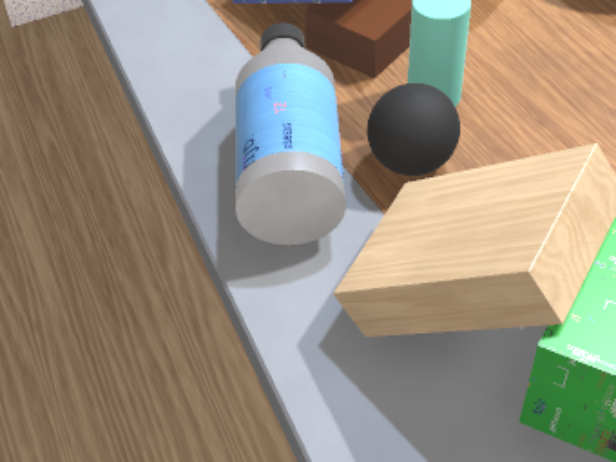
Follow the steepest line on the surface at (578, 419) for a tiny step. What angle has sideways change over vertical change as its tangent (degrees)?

0°.

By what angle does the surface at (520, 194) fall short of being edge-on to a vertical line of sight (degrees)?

54°.

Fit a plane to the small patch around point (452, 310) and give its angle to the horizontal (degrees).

90°.

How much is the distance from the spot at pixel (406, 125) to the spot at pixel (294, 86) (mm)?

71 millimeters.

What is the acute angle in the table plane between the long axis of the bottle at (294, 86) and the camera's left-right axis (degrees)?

87°.

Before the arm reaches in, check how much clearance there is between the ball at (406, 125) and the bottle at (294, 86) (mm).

17 millimeters.

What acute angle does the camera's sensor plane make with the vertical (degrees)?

48°.

